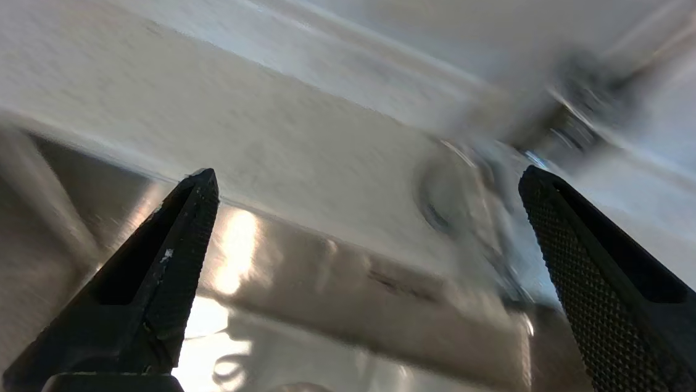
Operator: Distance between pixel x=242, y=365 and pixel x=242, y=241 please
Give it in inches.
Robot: 7.5
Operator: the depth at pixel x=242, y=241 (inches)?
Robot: 10.0
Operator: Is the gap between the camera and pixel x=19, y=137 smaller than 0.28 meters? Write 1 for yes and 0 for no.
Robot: 1
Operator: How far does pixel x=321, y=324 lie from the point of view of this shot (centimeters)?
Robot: 37.7
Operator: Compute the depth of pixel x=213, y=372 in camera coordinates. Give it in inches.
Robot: 14.8
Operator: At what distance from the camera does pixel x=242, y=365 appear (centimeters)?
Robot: 38.3
